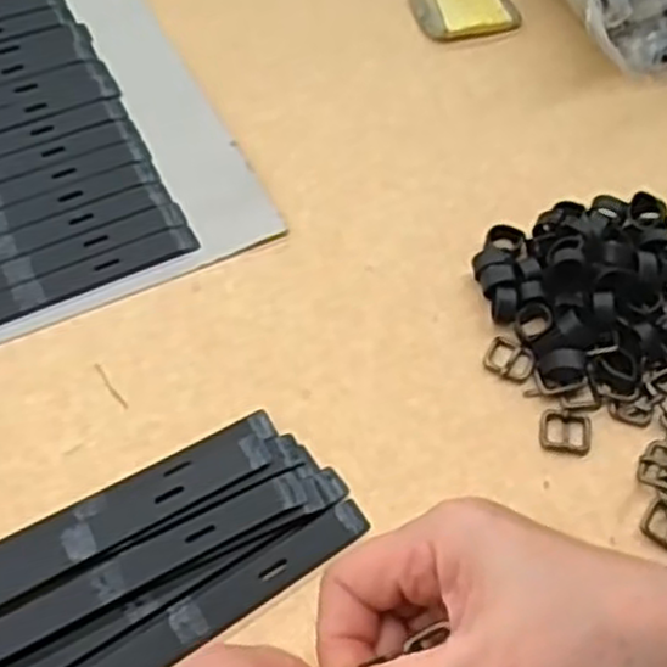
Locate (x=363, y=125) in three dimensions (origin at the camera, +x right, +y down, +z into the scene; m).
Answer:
(0.016, -0.113, 0.507)

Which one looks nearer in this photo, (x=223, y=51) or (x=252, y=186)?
(x=252, y=186)

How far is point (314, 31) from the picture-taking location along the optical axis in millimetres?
546

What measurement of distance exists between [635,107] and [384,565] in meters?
0.337

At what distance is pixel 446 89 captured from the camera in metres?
0.519

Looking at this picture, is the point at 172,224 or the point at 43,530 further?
the point at 172,224

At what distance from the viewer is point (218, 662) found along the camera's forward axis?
0.259 meters

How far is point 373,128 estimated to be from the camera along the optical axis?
1.659 ft

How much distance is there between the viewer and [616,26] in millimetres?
510

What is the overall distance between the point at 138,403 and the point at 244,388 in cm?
4.6

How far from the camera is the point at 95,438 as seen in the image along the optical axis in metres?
0.402

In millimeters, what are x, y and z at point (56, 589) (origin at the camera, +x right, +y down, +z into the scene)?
(-105, 98, 357)

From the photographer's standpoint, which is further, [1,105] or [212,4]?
[212,4]

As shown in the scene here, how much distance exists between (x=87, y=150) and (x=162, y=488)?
0.199 meters

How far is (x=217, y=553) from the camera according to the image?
1.195 feet

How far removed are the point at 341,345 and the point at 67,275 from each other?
0.133 meters

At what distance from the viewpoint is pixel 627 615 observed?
26.8cm

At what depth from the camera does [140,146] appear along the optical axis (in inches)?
19.25

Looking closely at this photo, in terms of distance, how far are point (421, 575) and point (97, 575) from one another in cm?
13.4

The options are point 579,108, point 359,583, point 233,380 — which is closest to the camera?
point 359,583

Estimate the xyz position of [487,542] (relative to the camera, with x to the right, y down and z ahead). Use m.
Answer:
(0.049, 0.066, 0.290)

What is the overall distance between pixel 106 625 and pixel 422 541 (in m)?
0.135

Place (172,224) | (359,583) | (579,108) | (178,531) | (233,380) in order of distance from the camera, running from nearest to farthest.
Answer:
(359,583) < (178,531) < (233,380) < (172,224) < (579,108)
